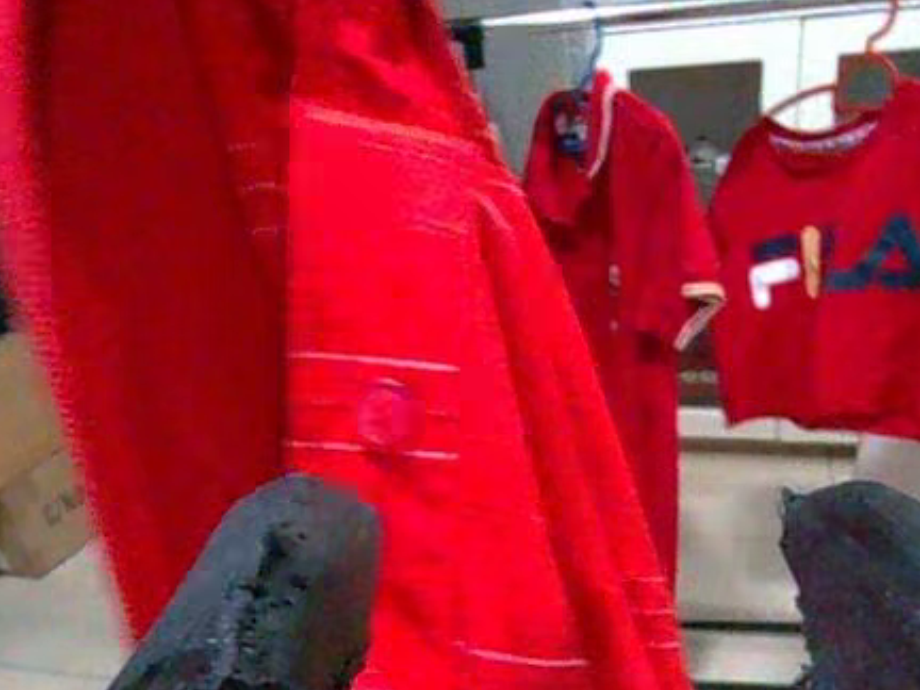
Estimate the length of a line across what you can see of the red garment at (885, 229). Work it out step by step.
True size ≈ 35.1 cm
Edge pixels: (866, 431), (899, 85)
Apparent size = √((899 − 866)² + (431 − 85)²) = 348 px
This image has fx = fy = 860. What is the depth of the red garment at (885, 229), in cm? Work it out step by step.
Distance from the camera = focal length × true size / apparent size = 860 × 35.1 / 348 = 86.7 cm
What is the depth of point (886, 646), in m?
0.08
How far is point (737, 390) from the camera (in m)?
1.03
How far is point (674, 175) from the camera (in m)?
0.85
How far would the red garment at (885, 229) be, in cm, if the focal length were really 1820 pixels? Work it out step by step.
Distance from the camera = focal length × true size / apparent size = 1820 × 35.1 / 348 = 183.6 cm
